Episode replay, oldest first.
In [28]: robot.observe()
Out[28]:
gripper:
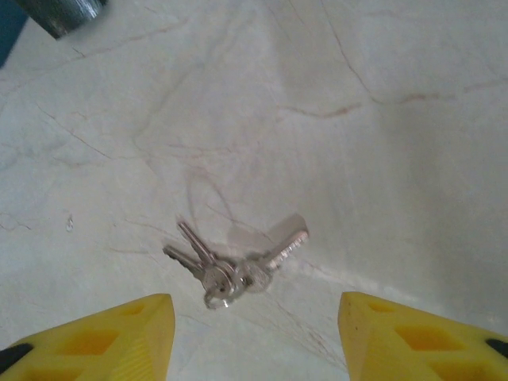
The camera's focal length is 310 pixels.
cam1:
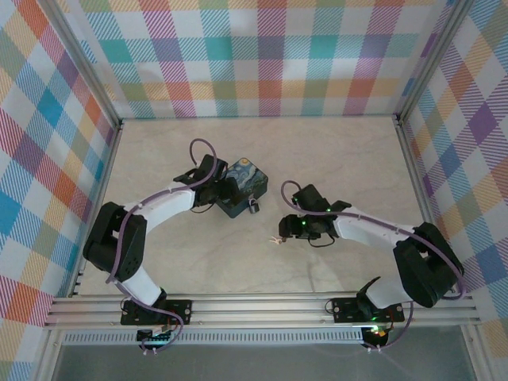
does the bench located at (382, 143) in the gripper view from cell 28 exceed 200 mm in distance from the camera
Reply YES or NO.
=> NO
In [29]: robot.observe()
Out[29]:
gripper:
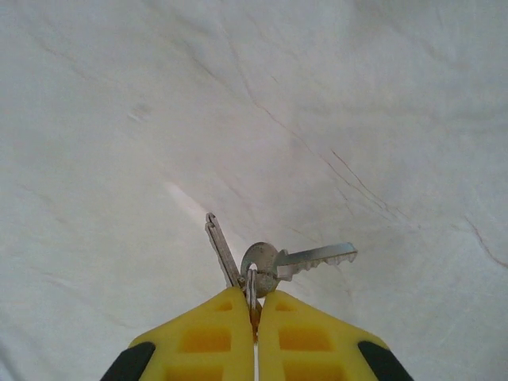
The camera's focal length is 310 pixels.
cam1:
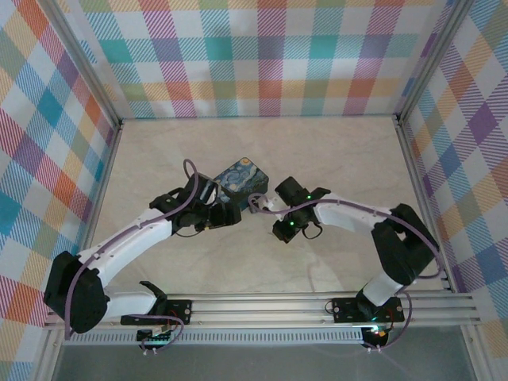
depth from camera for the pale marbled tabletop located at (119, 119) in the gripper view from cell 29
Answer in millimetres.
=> About 143 mm.
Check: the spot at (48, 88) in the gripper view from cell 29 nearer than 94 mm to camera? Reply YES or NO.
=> NO
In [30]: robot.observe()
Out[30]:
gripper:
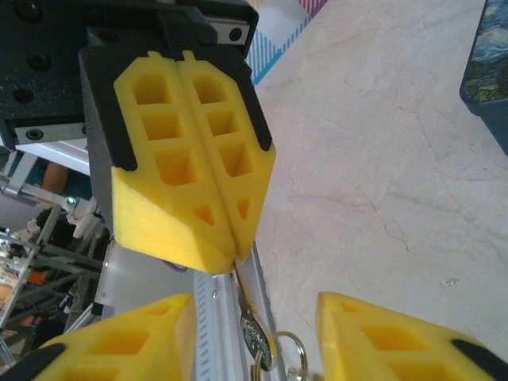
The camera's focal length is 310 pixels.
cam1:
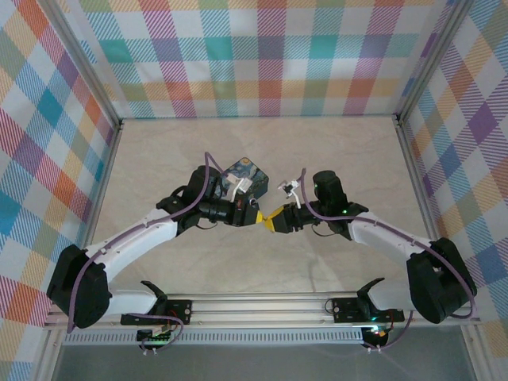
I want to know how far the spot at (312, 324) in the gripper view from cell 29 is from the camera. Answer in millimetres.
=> It's roughly 70 mm from the lens.
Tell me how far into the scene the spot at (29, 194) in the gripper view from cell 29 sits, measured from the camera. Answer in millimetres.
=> I'd estimate 163 mm.
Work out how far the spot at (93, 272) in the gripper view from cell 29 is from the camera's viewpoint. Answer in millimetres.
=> 158 mm.
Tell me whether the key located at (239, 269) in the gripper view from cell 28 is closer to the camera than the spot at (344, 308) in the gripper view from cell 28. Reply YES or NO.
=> NO
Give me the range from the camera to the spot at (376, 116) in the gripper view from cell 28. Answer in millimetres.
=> About 104 mm from the camera.
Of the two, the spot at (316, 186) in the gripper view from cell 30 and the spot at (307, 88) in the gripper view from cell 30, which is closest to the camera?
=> Going with the spot at (316, 186) in the gripper view from cell 30.
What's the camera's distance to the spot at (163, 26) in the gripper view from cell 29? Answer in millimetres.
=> 132 mm or so.
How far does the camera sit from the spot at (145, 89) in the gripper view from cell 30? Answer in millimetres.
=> I'd estimate 89 mm.
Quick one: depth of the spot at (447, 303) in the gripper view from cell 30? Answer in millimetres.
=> It's 211 mm away.
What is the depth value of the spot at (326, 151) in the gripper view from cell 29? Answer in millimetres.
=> I'd estimate 122 mm.
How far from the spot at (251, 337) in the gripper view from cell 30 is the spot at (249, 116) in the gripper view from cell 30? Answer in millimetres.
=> About 66 mm, straight-line.
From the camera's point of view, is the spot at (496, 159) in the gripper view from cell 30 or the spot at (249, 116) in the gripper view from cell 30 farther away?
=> My answer is the spot at (496, 159) in the gripper view from cell 30.
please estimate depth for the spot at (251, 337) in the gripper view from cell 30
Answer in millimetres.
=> Roughly 88 mm.
